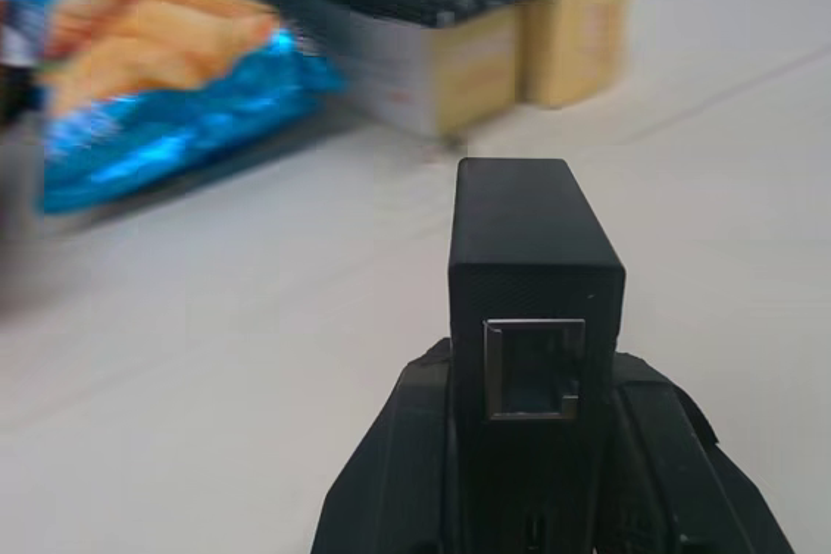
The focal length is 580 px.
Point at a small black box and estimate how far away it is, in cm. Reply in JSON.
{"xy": [534, 266], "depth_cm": 6.6}
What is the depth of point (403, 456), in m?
0.066
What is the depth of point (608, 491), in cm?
7.4
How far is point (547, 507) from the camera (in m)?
0.075
